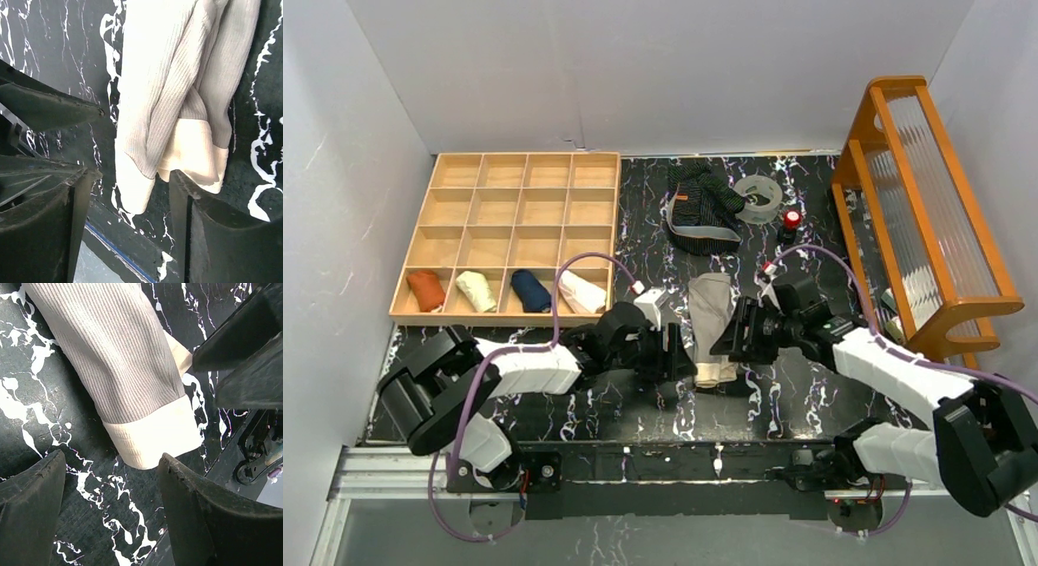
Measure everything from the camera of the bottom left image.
[request] How far in front of the end effector tip, along its axis, is the beige-grey underwear at (123,360)? Answer in cm. No need to be exact.
[reply] 4 cm
